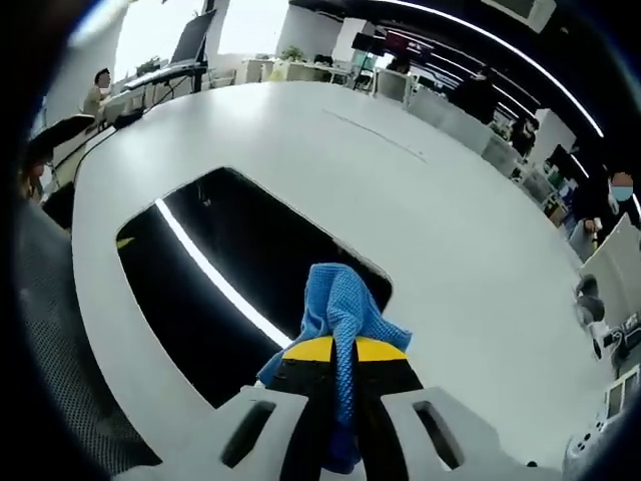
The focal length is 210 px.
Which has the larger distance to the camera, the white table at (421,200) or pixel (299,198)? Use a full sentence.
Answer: Of the white table at (421,200) and pixel (299,198), the camera is farther from the white table at (421,200).
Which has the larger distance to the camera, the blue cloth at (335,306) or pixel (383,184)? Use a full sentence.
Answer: Of the blue cloth at (335,306) and pixel (383,184), the camera is farther from pixel (383,184).
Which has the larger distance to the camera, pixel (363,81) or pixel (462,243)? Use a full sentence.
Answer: Of pixel (363,81) and pixel (462,243), the camera is farther from pixel (363,81).
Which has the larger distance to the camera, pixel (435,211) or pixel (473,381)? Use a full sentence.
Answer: Of pixel (435,211) and pixel (473,381), the camera is farther from pixel (435,211).
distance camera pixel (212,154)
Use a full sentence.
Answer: Seen from the camera, pixel (212,154) lies at a depth of 0.232 meters.
